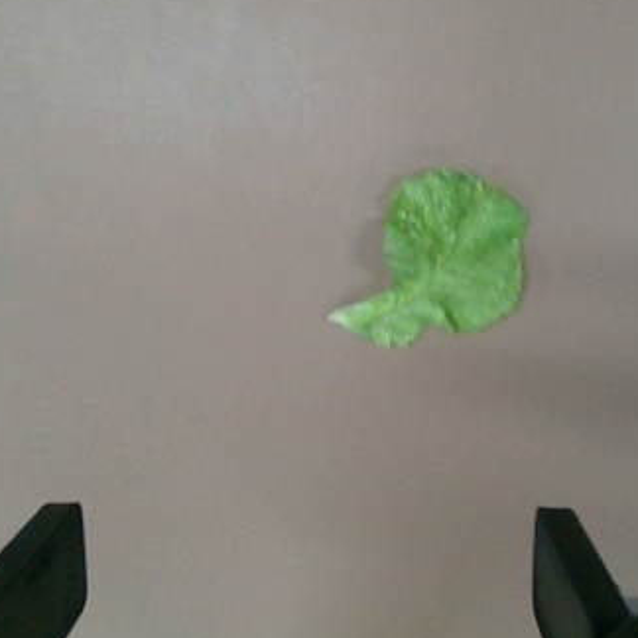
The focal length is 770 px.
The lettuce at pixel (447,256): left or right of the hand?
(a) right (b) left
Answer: a
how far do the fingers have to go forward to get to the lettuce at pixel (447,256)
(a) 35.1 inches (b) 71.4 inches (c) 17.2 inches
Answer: c
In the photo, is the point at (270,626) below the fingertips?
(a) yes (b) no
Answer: a
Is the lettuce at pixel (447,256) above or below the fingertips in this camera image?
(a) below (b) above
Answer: b
